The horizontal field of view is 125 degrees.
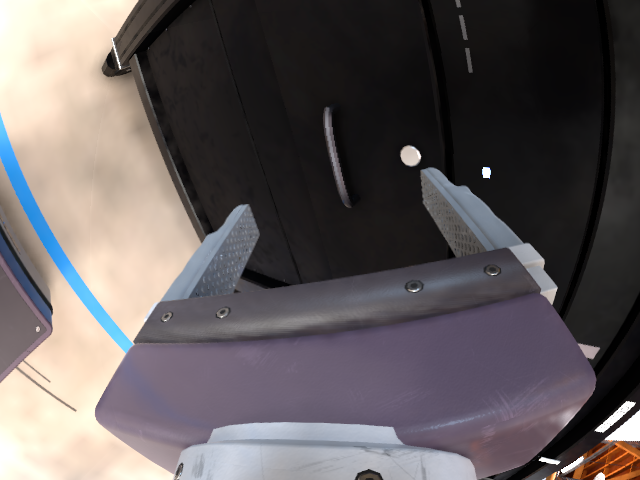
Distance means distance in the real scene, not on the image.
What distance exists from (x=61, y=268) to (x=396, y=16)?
30.79 inches

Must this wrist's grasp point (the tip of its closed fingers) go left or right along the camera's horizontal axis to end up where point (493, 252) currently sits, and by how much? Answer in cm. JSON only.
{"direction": "right", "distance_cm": 3.6}

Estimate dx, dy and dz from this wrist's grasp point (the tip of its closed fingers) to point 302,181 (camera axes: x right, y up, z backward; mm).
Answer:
(-33, 52, -188)

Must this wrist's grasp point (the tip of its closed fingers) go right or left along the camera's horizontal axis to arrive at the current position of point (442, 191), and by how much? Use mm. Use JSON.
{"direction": "right", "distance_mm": 50}

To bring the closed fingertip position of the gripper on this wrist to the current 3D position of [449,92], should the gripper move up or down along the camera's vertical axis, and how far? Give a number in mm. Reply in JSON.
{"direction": "up", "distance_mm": 97}

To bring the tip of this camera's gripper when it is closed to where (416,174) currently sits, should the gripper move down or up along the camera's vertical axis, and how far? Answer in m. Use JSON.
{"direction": "up", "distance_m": 0.037}

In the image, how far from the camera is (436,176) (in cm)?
15.2

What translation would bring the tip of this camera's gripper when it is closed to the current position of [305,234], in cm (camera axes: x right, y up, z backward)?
(-3.1, -1.5, -24.7)

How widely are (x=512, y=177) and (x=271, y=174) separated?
0.303 meters

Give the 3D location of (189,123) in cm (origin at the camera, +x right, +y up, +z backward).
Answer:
(-23.0, 20.5, -45.4)

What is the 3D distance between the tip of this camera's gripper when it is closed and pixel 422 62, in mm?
138

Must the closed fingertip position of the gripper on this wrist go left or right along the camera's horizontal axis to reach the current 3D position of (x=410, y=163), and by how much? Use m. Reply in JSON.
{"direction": "right", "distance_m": 0.072}

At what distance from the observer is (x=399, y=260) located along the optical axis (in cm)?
33.1

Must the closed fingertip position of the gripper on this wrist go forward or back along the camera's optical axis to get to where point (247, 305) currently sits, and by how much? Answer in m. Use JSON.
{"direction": "back", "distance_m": 0.108}

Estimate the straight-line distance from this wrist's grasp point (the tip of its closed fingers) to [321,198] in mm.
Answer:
170

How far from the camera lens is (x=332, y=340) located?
0.058 m

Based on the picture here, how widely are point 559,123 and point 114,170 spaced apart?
0.807 meters

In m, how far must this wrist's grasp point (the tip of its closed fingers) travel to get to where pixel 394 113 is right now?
0.116

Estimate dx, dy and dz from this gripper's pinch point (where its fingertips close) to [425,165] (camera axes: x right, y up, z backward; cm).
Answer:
(8.5, 4.4, -6.3)

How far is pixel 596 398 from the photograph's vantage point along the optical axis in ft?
0.718
